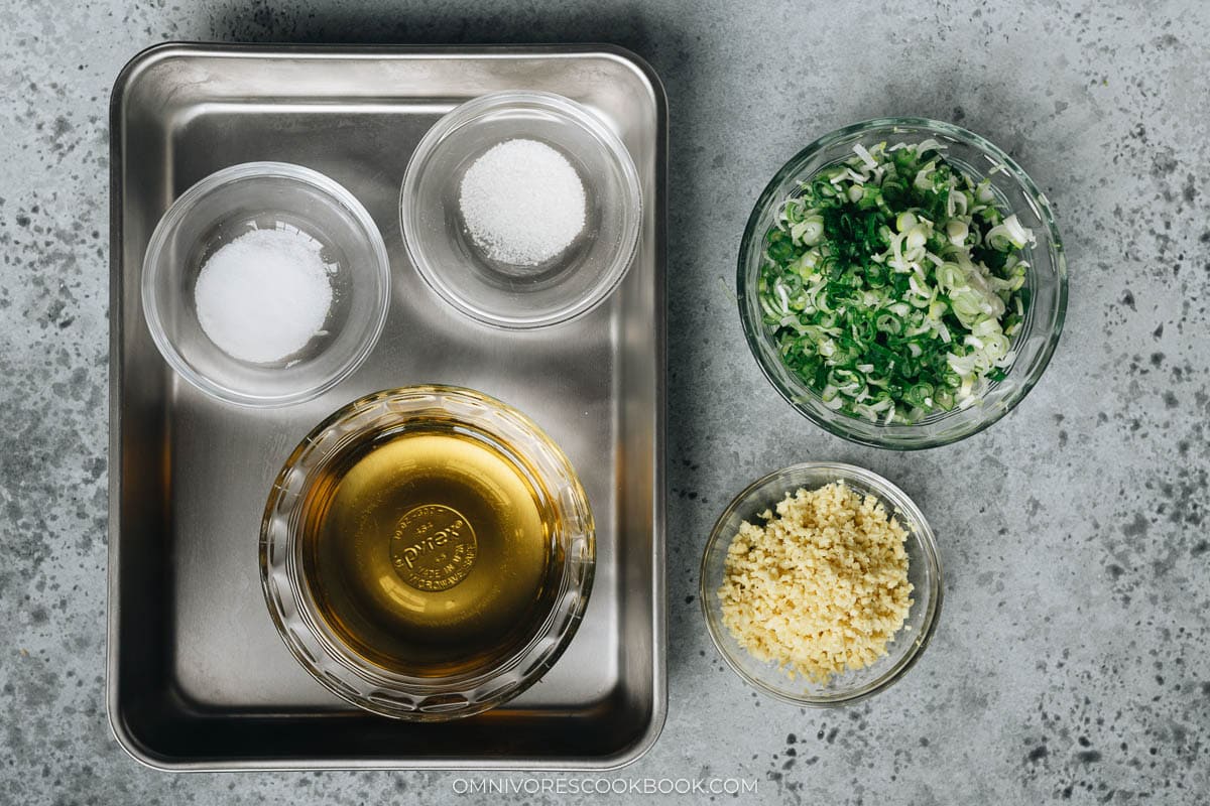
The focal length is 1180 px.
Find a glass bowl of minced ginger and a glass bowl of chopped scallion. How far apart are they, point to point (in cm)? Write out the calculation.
Glass bowl of minced ginger: pixel (821, 585), depth: about 40.7 cm
Glass bowl of chopped scallion: pixel (902, 282), depth: about 38.2 cm
Difference across the image: about 10.4 cm
Depth difference = 40.7 - 38.2 = 2.5 cm
Straight-line distance = sqrt(difference across the image^2 + depth difference^2) = sqrt(10.4^2 + 2.5^2) = 10.7 cm
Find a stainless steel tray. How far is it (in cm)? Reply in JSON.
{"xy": [235, 455], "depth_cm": 41.5}
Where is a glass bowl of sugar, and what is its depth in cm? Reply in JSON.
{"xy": [265, 285], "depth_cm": 40.7}
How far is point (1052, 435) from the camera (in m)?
0.440
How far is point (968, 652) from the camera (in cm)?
44.1
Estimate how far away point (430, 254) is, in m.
0.409
